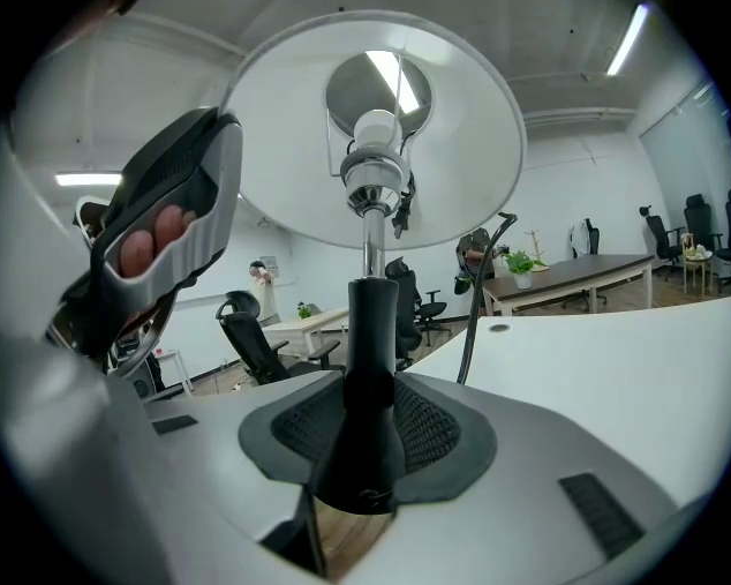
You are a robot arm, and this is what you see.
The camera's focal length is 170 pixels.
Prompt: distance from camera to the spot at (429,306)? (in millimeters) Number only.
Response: 2412

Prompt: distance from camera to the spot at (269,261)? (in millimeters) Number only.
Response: 4331

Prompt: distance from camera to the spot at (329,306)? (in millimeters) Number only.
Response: 4418

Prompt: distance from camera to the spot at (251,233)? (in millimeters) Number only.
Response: 3989

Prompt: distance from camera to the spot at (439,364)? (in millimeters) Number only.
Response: 418

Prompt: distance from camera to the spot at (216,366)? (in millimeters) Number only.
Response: 2867

